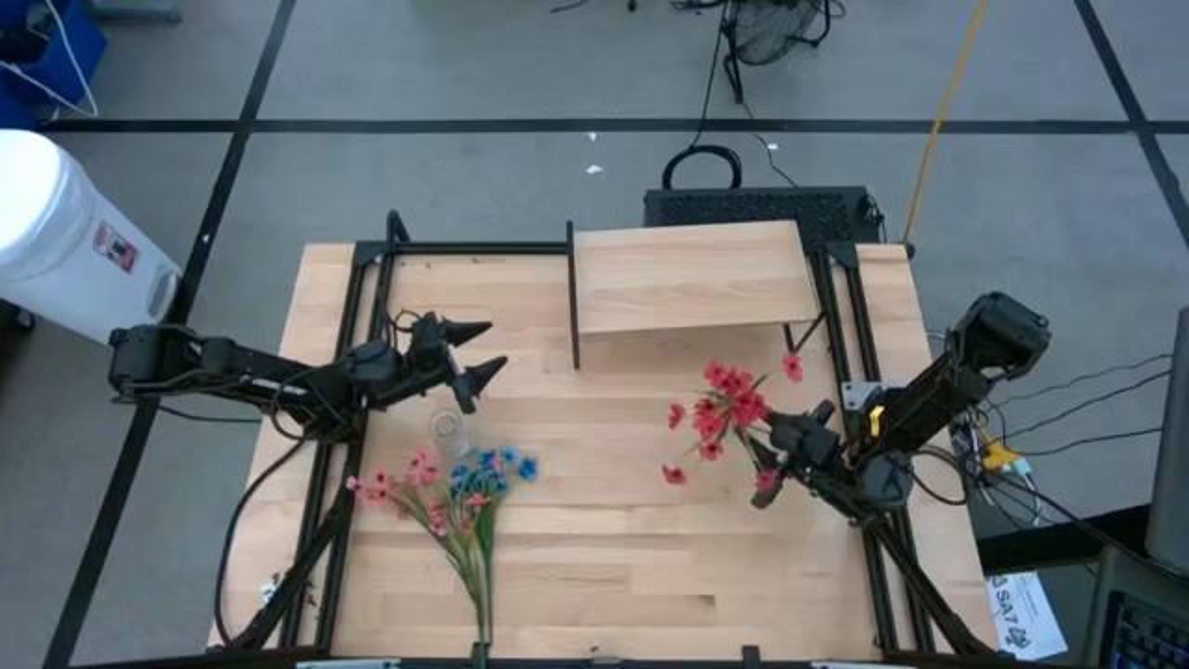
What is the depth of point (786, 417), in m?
0.834
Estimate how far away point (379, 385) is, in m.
0.833
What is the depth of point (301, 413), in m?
0.891
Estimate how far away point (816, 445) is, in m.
0.748
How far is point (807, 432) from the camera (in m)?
0.819
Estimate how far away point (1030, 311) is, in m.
0.681
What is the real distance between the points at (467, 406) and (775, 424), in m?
0.448
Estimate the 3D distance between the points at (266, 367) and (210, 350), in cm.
6.9
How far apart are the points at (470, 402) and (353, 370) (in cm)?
16.7
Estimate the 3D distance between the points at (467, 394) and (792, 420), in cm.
46.3
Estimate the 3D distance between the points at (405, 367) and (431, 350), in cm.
6.8
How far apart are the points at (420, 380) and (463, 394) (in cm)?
8.2
